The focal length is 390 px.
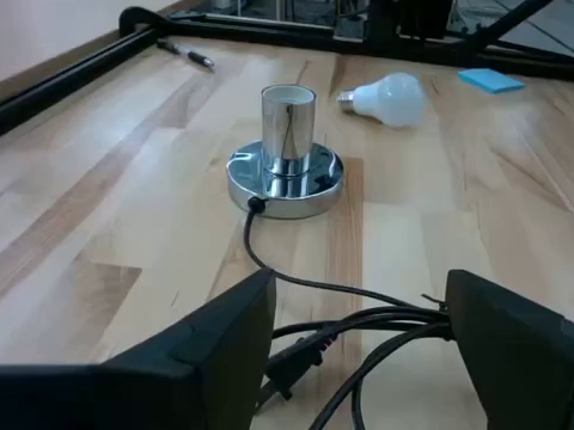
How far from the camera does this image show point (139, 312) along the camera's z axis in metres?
0.23

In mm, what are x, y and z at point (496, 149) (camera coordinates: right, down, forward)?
(227, -71, 397)

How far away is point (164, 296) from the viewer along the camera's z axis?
0.775ft

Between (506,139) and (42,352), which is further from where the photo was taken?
(506,139)

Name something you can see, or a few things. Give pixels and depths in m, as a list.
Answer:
- lightbulb (385,98): 0.405 m
- round shiny silver socket (286,170): 0.301 m

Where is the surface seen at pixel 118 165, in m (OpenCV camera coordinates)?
(-0.142, -0.042, 0.347)

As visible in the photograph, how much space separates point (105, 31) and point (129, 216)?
0.49 m

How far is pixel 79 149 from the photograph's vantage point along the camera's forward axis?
364 millimetres

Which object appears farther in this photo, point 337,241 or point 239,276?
point 337,241

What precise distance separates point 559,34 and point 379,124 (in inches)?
18.69

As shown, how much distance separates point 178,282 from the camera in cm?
24.5

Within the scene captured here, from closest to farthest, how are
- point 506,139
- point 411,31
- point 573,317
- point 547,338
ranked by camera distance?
point 547,338
point 573,317
point 506,139
point 411,31

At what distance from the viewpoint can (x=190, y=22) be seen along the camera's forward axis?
0.67 metres

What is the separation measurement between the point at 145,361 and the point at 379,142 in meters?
0.37

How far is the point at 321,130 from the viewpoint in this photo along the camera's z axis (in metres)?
0.42

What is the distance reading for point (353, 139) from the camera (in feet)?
1.32

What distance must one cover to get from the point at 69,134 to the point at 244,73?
243 mm

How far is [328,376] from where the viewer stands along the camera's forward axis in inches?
7.77
